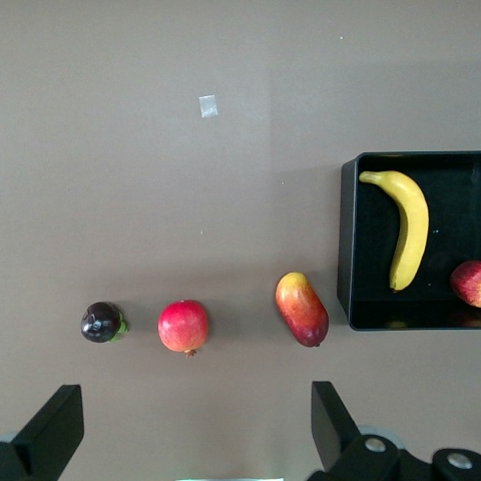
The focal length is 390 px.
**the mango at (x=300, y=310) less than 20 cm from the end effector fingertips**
no

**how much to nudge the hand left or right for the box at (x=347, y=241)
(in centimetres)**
18.5 right

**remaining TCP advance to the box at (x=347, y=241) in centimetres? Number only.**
39.2

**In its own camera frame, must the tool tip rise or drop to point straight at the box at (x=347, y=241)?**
up

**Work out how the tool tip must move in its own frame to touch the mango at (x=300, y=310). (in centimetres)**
12.5 right / 7.3 down / 41.5 forward

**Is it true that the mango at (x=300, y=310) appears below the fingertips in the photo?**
no

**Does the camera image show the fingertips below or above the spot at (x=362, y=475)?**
above

